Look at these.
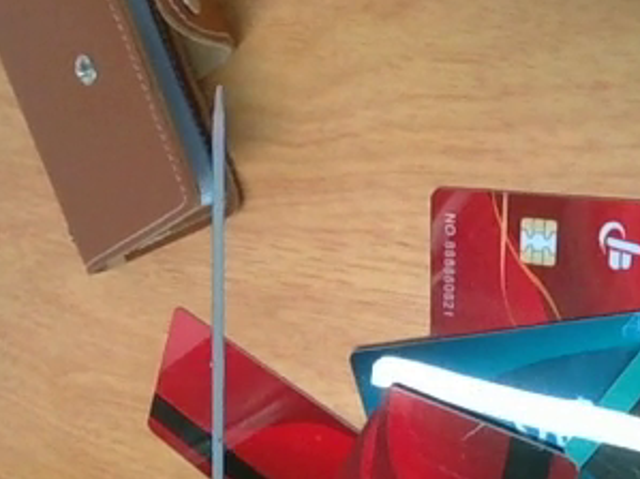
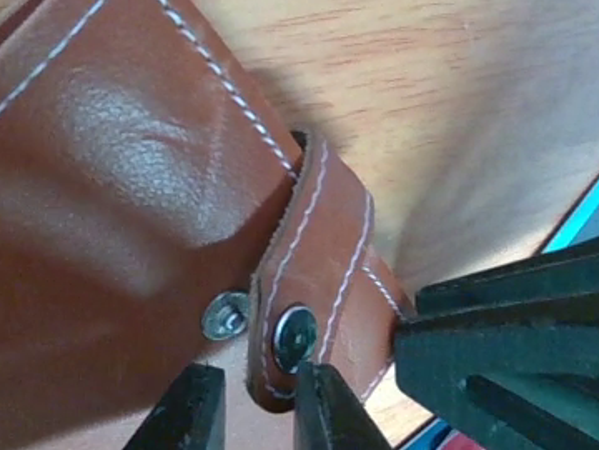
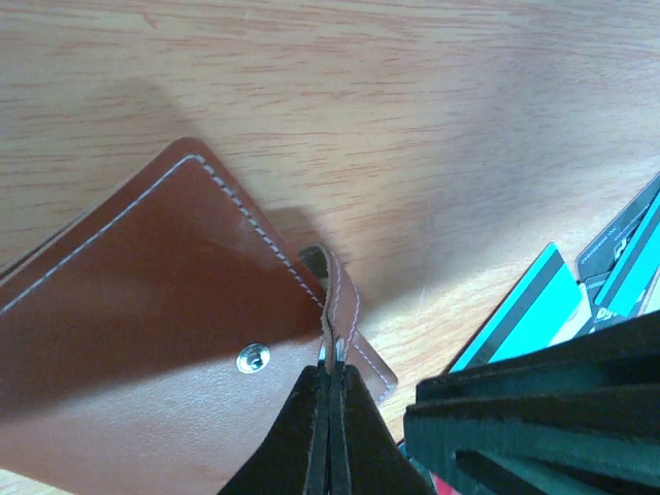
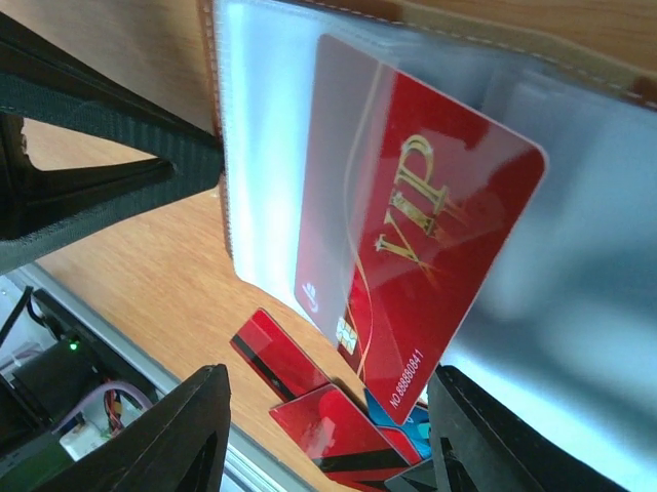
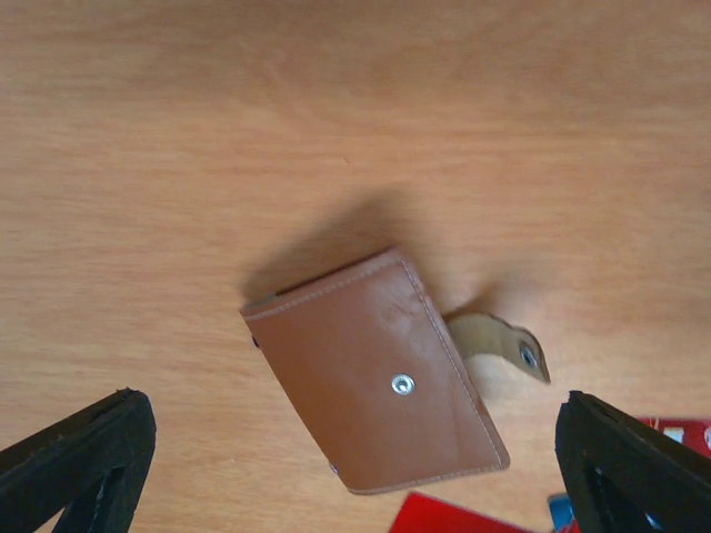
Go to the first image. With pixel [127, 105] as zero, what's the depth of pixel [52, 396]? 8.9 centimetres
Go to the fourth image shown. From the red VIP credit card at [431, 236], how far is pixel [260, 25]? 6.1 centimetres
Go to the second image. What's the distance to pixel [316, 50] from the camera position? 10.6 centimetres
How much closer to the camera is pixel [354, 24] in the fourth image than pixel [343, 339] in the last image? 8.9 centimetres
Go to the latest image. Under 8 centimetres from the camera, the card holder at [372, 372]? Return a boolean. False
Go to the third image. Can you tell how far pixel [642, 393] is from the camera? 8.2 centimetres
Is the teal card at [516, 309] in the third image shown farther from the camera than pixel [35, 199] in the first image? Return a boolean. False
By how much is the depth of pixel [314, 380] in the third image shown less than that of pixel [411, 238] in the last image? 9.5 centimetres
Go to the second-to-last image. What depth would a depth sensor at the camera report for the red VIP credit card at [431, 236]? 8.2 centimetres
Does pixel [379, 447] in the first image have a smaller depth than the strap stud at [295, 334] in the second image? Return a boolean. False
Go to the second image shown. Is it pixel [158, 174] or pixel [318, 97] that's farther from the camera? Pixel [318, 97]
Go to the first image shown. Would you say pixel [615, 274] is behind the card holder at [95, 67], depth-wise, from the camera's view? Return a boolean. False
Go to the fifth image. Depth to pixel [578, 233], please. 17.3 centimetres
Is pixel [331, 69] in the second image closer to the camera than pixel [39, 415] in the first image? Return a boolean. True
